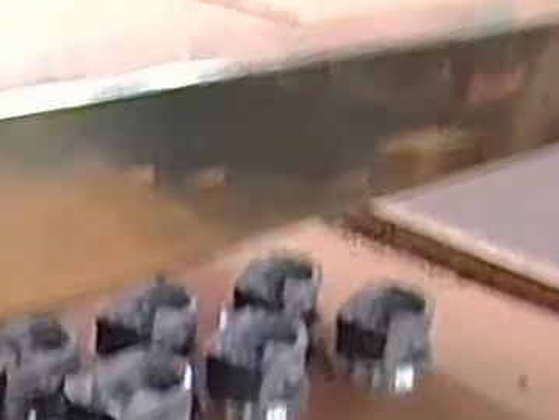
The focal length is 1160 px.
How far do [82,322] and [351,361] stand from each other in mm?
192

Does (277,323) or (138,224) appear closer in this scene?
(277,323)

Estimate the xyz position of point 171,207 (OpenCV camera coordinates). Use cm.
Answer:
(-14.3, -0.3, 153.7)

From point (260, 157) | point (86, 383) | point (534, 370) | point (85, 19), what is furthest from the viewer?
point (260, 157)

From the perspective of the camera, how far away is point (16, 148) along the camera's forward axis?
5.065 ft

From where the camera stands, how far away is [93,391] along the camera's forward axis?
0.691 m

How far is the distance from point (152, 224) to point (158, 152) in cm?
10.0

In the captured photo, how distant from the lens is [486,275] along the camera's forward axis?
1.005 meters

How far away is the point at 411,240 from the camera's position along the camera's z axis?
41.43 inches

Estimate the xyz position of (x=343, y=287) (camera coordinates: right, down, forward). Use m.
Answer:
(0.055, 0.067, 1.019)

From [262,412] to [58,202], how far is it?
865 millimetres

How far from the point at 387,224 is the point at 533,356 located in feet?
0.796

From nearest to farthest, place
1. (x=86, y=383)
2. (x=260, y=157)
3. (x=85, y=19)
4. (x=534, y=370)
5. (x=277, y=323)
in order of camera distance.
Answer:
(x=86, y=383)
(x=277, y=323)
(x=534, y=370)
(x=85, y=19)
(x=260, y=157)

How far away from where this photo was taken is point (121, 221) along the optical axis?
1.555m

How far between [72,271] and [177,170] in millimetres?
211

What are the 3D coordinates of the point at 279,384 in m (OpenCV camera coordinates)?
(0.000, 0.112, 0.754)

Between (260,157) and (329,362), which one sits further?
(260,157)

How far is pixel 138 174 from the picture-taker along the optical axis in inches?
60.53

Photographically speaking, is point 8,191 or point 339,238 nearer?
point 339,238

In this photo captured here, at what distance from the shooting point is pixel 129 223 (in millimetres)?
1556

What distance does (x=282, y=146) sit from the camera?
4.832ft

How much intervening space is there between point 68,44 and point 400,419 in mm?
454

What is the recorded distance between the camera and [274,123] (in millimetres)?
1453
